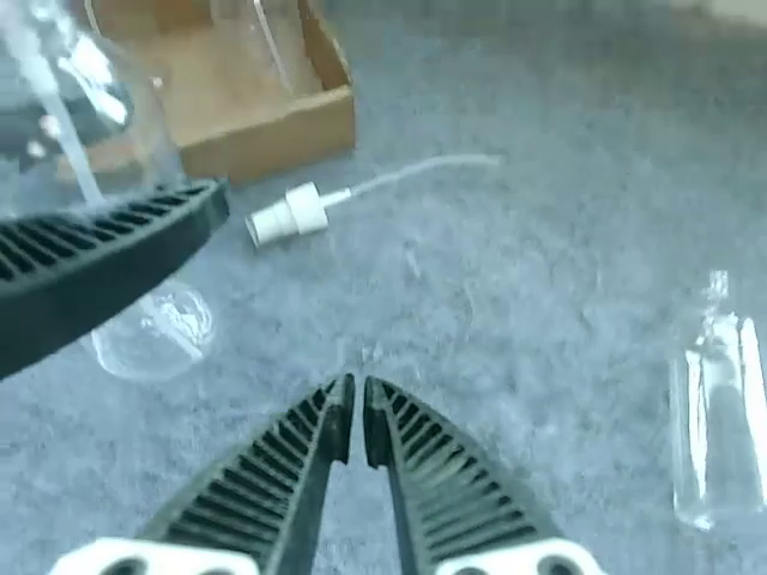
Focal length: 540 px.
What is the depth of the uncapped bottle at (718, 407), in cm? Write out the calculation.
True size ≈ 12.9 cm
Opposite edges: (718, 271), (718, 525)
Apparent size = 525 − 271 = 254 px
Depth = focal length × true size ÷ apparent size = 540 × 12.9 ÷ 254 = 27.4 cm
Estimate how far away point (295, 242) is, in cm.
30.1
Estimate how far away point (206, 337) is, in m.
0.27
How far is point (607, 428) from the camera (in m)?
0.25
